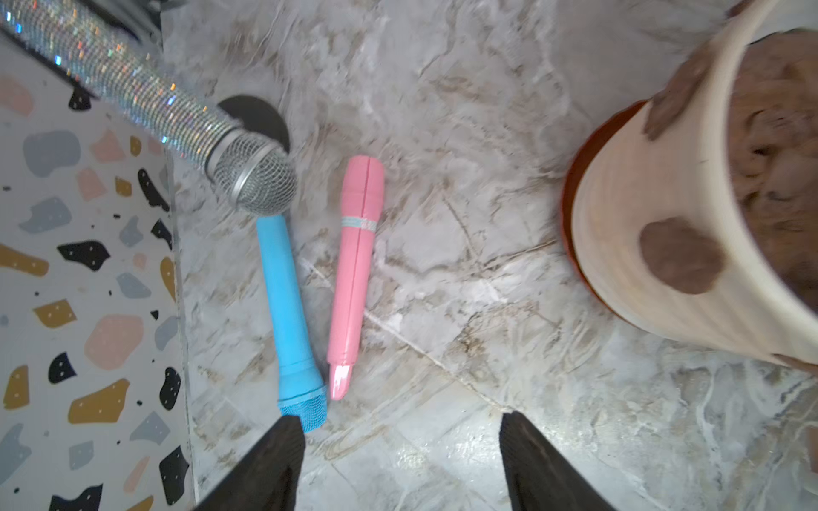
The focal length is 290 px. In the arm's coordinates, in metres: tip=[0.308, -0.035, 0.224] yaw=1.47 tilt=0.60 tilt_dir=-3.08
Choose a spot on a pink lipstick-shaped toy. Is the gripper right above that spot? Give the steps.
Pink lipstick-shaped toy: pixel (354, 274)
Spot straight below the gripper: (425, 342)
Offset right in the picture ≈ -0.070 m
Offset up in the picture ≈ 0.066 m
Picture right, in the arm's axes = (cos(yaw), sin(yaw)) = (cos(1.47), sin(1.47)) = (0.101, 0.995)
Picture up, in the arm's axes = (-sin(yaw), cos(yaw)) = (-0.995, 0.101)
Move = offset right * picture right + offset up * picture up = -0.070 * (0.101, 0.995) + 0.066 * (-0.995, 0.101) = (-0.073, -0.063) m
New position = tip + move = (0.308, -0.035) + (-0.073, -0.063) = (0.235, -0.098) m
Distance to move = sqrt((-0.073)^2 + (-0.063)^2) = 0.096 m
Lined up (within 0.02 m)? 0.096 >= 0.02, so no
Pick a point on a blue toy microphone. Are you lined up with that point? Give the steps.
Blue toy microphone: pixel (290, 310)
Spot straight below the gripper: (425, 342)
Offset right in the picture ≈ -0.139 m
Offset up in the picture ≈ 0.033 m
Picture right, in the arm's axes = (cos(yaw), sin(yaw)) = (cos(1.47), sin(1.47)) = (0.101, 0.995)
Picture up, in the arm's axes = (-sin(yaw), cos(yaw)) = (-0.995, 0.101)
Move = offset right * picture right + offset up * picture up = -0.139 * (0.101, 0.995) + 0.033 * (-0.995, 0.101) = (-0.047, -0.135) m
New position = tip + move = (0.308, -0.035) + (-0.047, -0.135) = (0.261, -0.170) m
Distance to move = sqrt((-0.047)^2 + (-0.135)^2) = 0.143 m
Lined up (within 0.02 m)? 0.143 >= 0.02, so no
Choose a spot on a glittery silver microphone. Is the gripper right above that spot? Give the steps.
Glittery silver microphone: pixel (177, 115)
Spot straight below the gripper: (425, 342)
Offset right in the picture ≈ -0.140 m
Offset up in the picture ≈ 0.144 m
Picture right, in the arm's axes = (cos(yaw), sin(yaw)) = (cos(1.47), sin(1.47)) = (0.101, 0.995)
Picture up, in the arm's axes = (-sin(yaw), cos(yaw)) = (-0.995, 0.101)
Move = offset right * picture right + offset up * picture up = -0.140 * (0.101, 0.995) + 0.144 * (-0.995, 0.101) = (-0.157, -0.125) m
New position = tip + move = (0.308, -0.035) + (-0.157, -0.125) = (0.151, -0.160) m
Distance to move = sqrt((-0.157)^2 + (-0.125)^2) = 0.201 m
Lined up (within 0.02 m)? 0.201 >= 0.02, so no
